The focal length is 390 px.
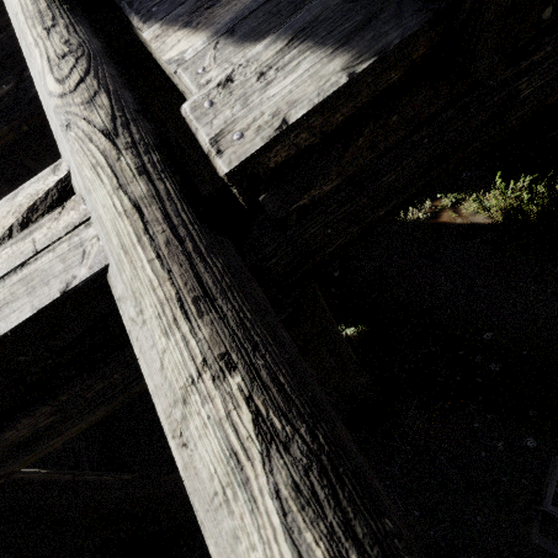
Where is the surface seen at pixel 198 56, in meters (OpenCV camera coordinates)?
(-0.33, -0.93, 1.67)

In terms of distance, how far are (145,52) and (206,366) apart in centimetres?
310

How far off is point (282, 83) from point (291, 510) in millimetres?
1167

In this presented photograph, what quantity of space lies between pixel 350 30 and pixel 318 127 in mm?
320

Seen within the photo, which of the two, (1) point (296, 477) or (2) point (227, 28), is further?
(2) point (227, 28)

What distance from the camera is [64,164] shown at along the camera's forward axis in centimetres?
153

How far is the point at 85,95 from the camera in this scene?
1.58m

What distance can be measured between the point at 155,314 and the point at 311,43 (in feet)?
3.19

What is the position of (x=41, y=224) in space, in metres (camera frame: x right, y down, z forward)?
(-0.84, -0.19, 1.44)

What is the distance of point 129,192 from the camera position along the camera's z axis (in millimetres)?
1280

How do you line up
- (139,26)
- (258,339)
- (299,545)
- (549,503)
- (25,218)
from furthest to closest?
(549,503) → (139,26) → (25,218) → (258,339) → (299,545)

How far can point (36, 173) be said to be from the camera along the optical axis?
11.9 ft

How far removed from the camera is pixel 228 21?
170cm

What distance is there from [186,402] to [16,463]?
1.36 meters

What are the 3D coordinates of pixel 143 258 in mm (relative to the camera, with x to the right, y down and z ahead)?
(-383, -59, 1139)

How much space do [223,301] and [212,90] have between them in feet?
2.49

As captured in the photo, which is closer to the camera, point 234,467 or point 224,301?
point 234,467

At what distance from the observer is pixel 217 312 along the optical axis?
1.02 meters

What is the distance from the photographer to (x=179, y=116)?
3.76m

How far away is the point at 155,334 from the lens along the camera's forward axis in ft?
3.37

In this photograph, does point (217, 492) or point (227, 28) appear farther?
point (227, 28)

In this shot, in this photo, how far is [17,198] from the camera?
154 cm

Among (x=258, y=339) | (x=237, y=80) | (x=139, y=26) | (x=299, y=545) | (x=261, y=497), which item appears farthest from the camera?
(x=139, y=26)
